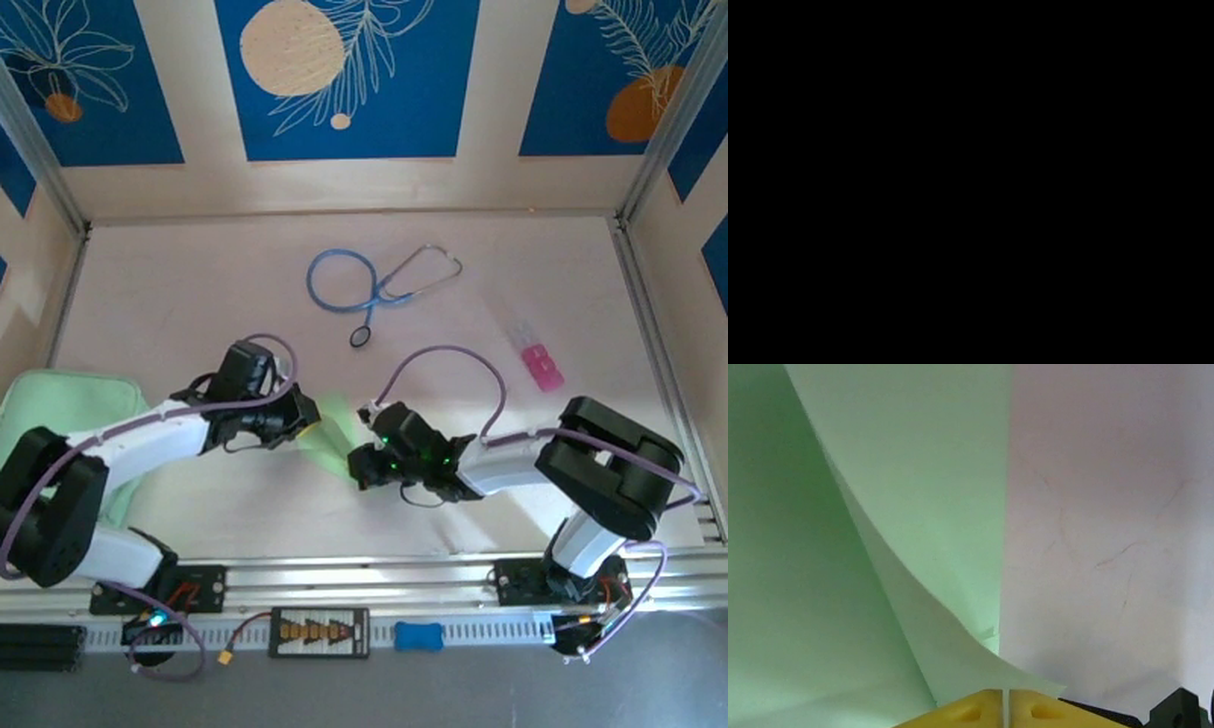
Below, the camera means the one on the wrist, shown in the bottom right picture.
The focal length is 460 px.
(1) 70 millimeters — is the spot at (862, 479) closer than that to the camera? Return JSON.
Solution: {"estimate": false}
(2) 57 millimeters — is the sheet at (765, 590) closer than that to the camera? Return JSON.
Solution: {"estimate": false}
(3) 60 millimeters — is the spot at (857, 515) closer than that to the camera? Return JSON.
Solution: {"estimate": false}
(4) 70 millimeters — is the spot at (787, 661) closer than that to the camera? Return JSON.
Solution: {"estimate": false}
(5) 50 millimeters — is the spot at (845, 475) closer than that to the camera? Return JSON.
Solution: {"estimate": false}
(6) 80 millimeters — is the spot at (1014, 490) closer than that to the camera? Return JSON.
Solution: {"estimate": false}
